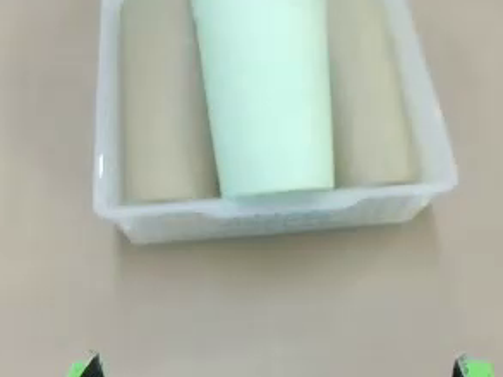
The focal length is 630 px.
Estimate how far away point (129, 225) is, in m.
0.35
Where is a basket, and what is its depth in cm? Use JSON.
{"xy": [275, 211], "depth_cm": 34.8}
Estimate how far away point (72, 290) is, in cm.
38.8
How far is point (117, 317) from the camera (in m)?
0.38
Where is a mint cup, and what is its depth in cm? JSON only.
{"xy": [266, 52], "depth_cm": 32.3}
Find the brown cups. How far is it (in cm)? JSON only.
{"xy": [162, 95], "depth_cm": 37.0}
